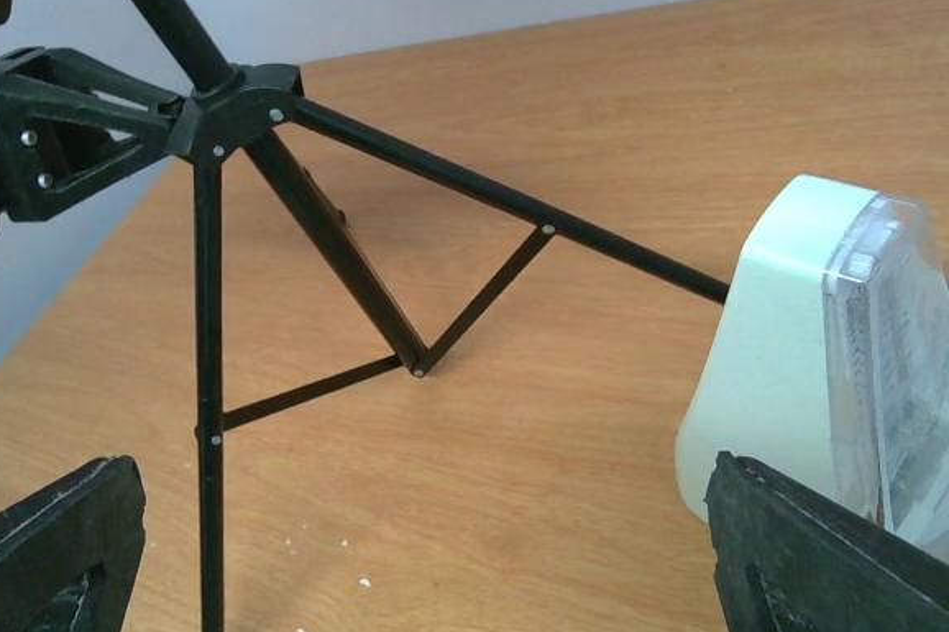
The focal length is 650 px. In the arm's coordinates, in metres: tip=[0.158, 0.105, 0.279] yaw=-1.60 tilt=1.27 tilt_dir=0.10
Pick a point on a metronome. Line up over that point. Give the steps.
Metronome: pixel (793, 350)
Spot straight below the gripper: below the image
Gap right in the image ≈ 0.081 m
Gap up in the image ≈ 0.080 m
Image right, in the arm's axes = (cos(yaw), sin(yaw)) = (cos(-1.60), sin(-1.60)) = (-0.029, -1.000)
Image up, in the arm's axes = (-sin(yaw), cos(yaw)) = (1.000, -0.029)
Move = gap right * image right + gap up * image up = 0.081 * (-0.029, -1.000) + 0.080 * (1.000, -0.029) = (0.078, -0.083) m
New position = tip + move = (0.158, 0.105) + (0.078, -0.083) = (0.236, 0.022) m
Length of the move = sqrt(0.078^2 + (-0.083)^2) = 0.114 m
Lined up already (within 0.02 m)? 0.114 >= 0.02, so no
